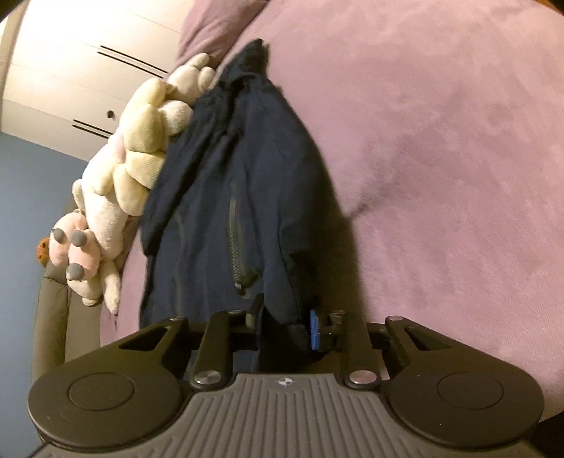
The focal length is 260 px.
Distance of the point at [351, 355] from the lens? Give it in mm. Answer: 65
Distance of the point at [166, 357] from the lens? Give it in mm. Answer: 63
Distance of the point at [447, 174] from the lens? Give it in mm. Answer: 117
